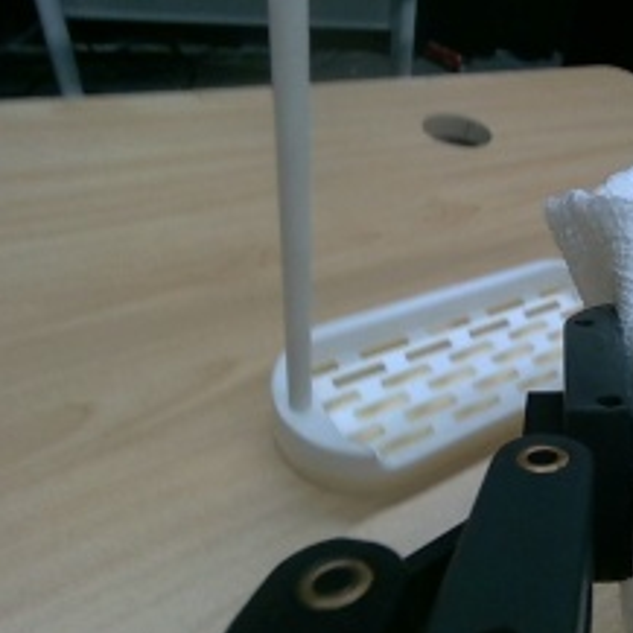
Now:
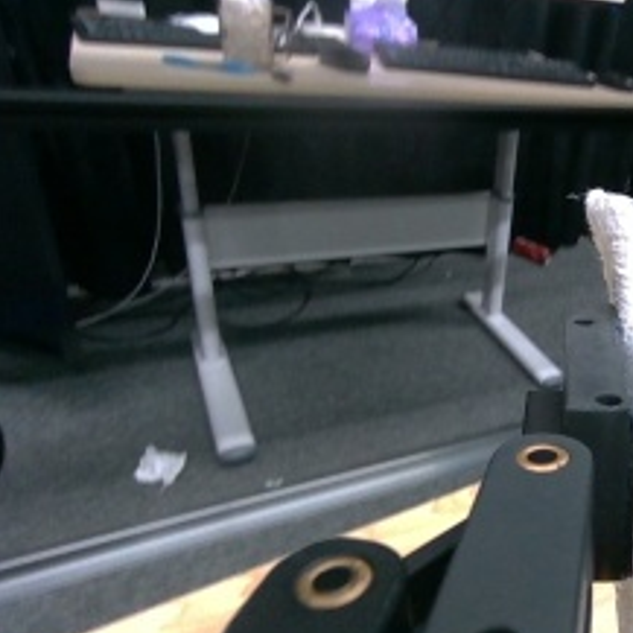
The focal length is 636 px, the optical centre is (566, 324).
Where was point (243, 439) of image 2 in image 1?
hidden
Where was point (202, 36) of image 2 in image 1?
out of view
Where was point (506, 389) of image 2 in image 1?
hidden
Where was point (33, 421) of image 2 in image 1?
out of view
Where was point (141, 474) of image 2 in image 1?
hidden
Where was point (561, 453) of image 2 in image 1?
on the gripper
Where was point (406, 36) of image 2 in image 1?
out of view
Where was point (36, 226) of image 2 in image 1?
out of view
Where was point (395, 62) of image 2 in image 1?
out of view
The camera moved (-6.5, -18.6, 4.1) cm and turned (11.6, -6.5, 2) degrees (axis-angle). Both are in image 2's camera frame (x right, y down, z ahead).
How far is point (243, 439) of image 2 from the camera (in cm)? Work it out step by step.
Match in image 1: hidden, so can't triangulate
Estimated depth ≈ 126.8 cm
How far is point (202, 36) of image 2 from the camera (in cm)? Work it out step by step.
Match in image 1: out of view, so can't triangulate
Estimated depth ≈ 108.1 cm
